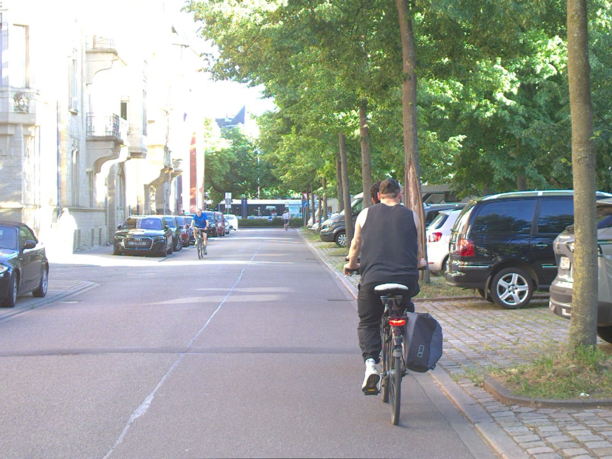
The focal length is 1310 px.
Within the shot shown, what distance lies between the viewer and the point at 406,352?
8761 mm

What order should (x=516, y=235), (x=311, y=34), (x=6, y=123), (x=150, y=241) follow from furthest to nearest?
(x=150, y=241), (x=6, y=123), (x=311, y=34), (x=516, y=235)

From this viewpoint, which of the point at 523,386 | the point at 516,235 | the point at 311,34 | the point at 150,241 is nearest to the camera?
the point at 523,386

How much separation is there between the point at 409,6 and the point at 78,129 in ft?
89.3

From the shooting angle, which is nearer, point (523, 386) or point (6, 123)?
point (523, 386)

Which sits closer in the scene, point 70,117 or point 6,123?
point 6,123

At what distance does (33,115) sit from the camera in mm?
41093

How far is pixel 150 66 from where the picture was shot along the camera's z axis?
62.6 m

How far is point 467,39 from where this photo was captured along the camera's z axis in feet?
75.8

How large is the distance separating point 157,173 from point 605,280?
2465 inches

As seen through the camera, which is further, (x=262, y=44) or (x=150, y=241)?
(x=150, y=241)

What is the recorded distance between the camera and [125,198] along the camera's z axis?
6165 centimetres

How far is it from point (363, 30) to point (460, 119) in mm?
17447

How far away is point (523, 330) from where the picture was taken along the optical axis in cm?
1592

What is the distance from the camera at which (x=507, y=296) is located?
19689mm

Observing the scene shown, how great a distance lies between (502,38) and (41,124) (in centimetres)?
2250

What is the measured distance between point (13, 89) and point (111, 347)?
2782 centimetres

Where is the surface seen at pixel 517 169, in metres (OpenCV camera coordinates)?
(6.88, -1.93, 42.76)

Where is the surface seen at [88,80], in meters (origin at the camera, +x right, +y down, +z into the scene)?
(-8.45, -5.76, 50.93)

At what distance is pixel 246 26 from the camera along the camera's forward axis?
70.6 ft

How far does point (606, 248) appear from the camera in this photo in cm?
1229

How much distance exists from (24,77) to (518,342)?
2941cm

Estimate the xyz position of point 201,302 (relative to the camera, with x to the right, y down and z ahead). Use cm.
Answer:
(-174, 121, 2180)
